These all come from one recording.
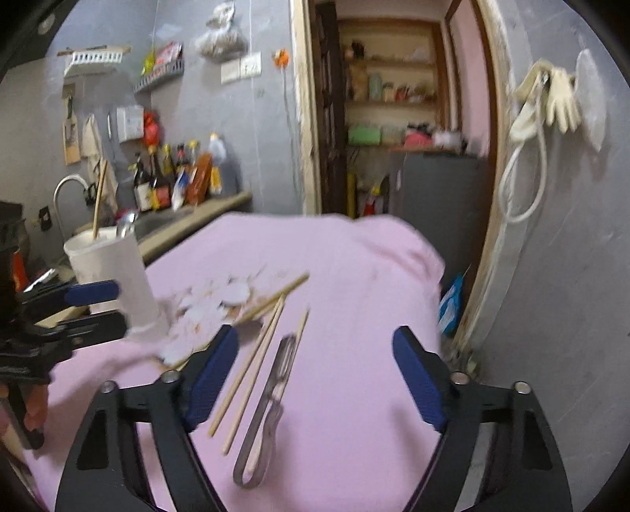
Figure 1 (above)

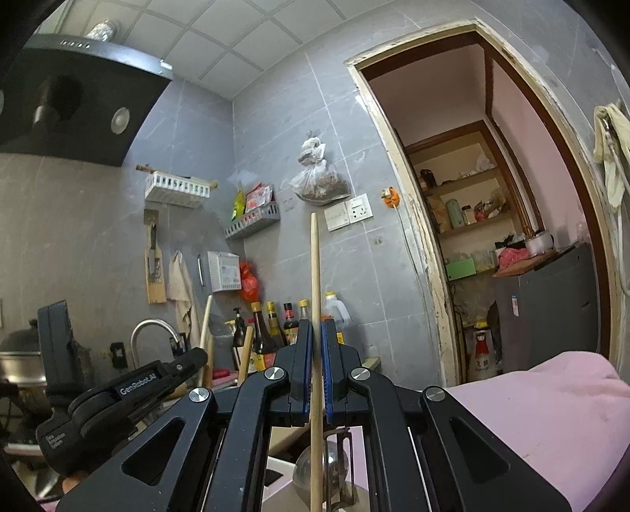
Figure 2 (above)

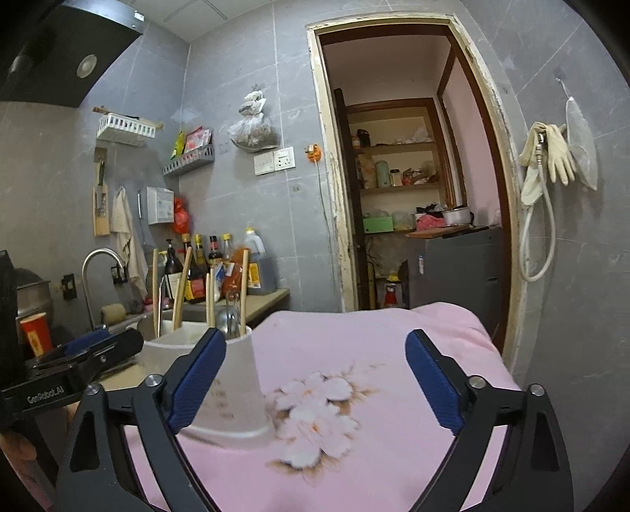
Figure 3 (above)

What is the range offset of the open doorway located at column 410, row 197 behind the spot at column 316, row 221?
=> About 43.6in.
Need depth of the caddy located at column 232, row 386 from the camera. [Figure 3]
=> About 7.6in.
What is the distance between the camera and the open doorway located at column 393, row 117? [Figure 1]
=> About 66.2in.
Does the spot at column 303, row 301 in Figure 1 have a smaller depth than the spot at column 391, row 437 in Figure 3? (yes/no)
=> No.
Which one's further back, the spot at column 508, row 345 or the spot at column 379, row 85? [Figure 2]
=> The spot at column 379, row 85.
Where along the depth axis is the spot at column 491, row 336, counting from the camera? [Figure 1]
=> About 32.8in.
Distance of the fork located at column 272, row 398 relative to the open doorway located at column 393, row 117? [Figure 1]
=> About 83.7in.
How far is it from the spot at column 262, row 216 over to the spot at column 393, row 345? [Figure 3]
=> About 28.4in.
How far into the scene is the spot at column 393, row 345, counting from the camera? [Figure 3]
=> About 15.4in.
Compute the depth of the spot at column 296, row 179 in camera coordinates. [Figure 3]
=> About 34.6in.
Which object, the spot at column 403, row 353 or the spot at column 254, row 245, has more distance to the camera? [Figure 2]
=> The spot at column 254, row 245.
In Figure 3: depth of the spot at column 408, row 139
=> About 74.9in.
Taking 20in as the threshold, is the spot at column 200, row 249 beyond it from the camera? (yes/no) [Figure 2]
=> Yes.
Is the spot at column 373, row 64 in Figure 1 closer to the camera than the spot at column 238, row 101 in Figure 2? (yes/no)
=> No.
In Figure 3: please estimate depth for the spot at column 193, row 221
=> About 41.1in.
